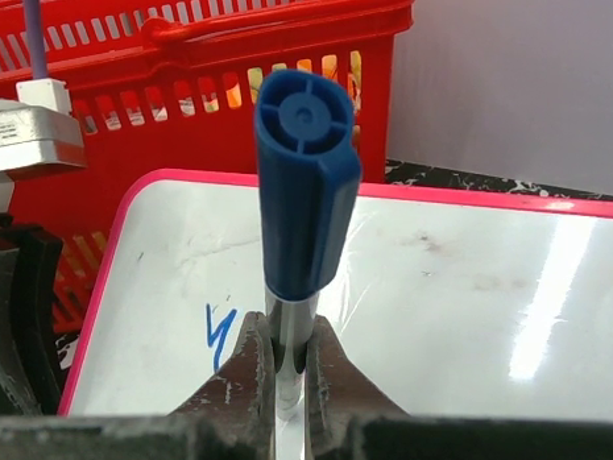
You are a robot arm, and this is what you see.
Which is farther from the spot the photo was taken from, the surface at (144,276) or the surface at (541,75)? Return JSON.
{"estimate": "surface at (541,75)"}
Which is farther from the spot the photo was taken from, the surface at (172,132) or the surface at (529,314)? Return JSON.
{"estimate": "surface at (172,132)"}
Which is farther from the spot the photo was taken from, the surface at (199,45) or the surface at (551,164)? Return JSON.
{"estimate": "surface at (551,164)"}
Please tell me the depth of the surface at (401,99) as seen from the camera. Measure in centimeters. A rough figure will do. Return JSON.
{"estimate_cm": 60}
How far apart, point to point, are the surface at (401,99) and the surface at (144,276), in centimeters? A rough figure will do. Return JSON.
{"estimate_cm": 43}
How far is the surface at (541,75) from the surface at (529,314), in centimeters? A rough figure will do. Return JSON.
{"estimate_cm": 39}
